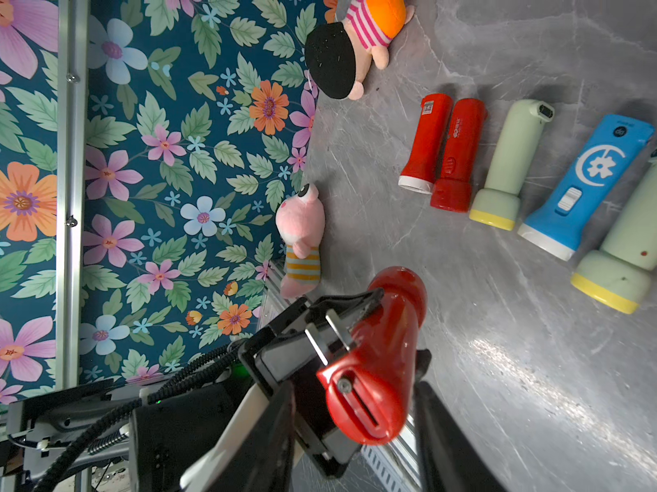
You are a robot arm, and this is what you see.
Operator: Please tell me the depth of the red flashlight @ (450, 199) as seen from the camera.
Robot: Roughly 318 mm.
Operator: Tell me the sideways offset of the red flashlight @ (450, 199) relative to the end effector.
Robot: Right 116 mm.
